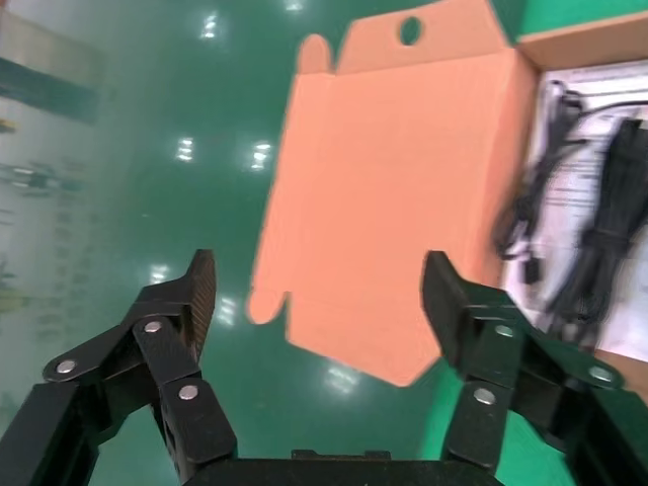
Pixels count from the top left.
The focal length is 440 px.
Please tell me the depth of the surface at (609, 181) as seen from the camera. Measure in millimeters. approx. 301 mm
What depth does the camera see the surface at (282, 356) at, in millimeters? approx. 481 mm
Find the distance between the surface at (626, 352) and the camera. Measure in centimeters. approx. 29.2 cm
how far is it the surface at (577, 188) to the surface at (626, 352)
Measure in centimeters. approx. 11.4 cm
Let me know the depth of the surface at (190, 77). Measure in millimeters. approx. 694 mm
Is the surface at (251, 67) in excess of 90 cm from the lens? no
